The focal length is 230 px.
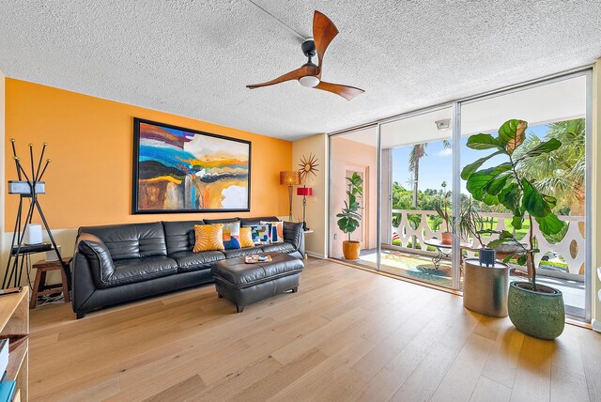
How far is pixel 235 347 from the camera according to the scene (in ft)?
6.32

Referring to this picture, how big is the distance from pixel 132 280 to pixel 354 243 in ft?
12.0

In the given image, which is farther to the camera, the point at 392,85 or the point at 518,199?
the point at 392,85

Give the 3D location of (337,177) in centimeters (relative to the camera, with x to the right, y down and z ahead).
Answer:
(81, -50, 511)

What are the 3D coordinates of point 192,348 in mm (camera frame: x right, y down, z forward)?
(-885, 1206, 1913)

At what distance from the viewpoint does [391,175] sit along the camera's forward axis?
5715mm

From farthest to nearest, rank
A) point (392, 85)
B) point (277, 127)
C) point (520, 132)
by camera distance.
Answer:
point (277, 127) > point (392, 85) > point (520, 132)

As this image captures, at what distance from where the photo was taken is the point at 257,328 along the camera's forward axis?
2.22 m

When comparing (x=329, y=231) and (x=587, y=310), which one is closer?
(x=587, y=310)

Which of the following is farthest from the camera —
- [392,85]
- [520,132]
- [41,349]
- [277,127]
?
[277,127]

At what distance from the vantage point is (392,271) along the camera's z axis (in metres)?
3.98

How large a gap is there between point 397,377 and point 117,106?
177 inches

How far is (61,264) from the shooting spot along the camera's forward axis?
2635mm

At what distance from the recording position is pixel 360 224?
5.54 metres

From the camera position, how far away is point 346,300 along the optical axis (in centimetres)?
285

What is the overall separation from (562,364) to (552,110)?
11.8 feet

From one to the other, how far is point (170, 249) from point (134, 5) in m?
2.81

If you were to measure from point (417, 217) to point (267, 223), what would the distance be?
10.7 ft

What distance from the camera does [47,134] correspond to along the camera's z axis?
9.50 ft

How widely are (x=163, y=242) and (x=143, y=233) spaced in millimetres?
291

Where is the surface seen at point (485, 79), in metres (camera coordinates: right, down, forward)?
(2.06, -1.36, 2.62)

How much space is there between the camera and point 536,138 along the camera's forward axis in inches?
148
